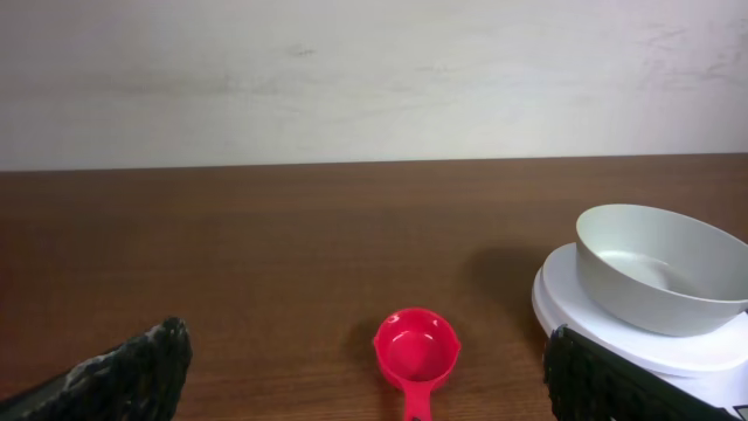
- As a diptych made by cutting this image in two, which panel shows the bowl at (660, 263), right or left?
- Right
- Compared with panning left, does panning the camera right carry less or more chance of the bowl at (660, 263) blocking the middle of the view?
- More
